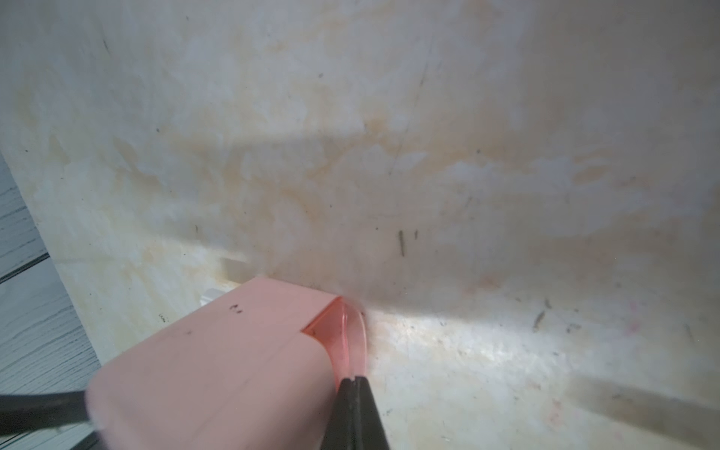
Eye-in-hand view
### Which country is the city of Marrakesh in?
Marrakesh is in Morocco.

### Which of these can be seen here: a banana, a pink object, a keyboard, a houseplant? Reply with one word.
Pink

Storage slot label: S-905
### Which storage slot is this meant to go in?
It should go in storage slot S-905.

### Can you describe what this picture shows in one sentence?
A smooth pink object sits near dark gripper parts over a pale, mottled surface with tan patches and dark specks, with grey wood-like boards at the left edge.

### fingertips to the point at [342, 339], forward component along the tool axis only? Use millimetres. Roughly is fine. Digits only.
23

